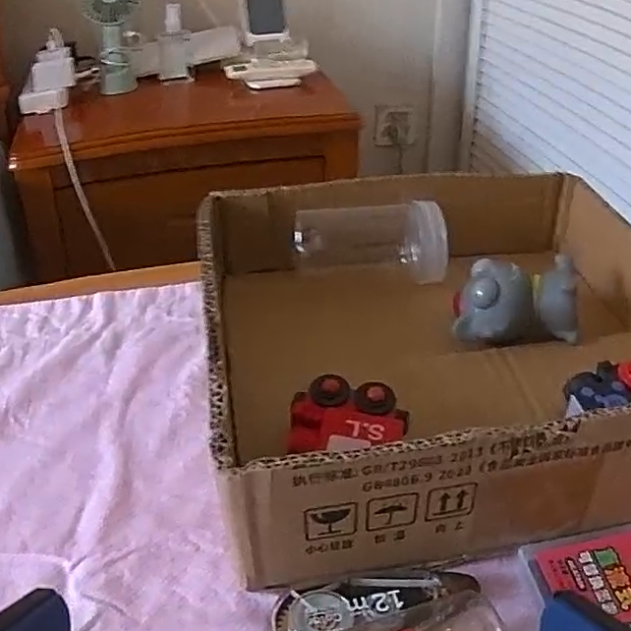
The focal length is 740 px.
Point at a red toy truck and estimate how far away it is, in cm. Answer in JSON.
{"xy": [332, 417], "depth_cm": 32.3}
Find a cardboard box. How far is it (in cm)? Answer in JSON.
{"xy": [490, 470], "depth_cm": 27.7}
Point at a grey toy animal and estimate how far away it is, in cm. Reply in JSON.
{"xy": [501, 306], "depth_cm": 38.7}
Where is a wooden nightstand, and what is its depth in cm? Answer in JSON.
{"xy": [157, 146], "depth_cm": 89.3}
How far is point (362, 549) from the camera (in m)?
0.295
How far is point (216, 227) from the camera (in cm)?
43.8
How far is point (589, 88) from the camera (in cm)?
93.2
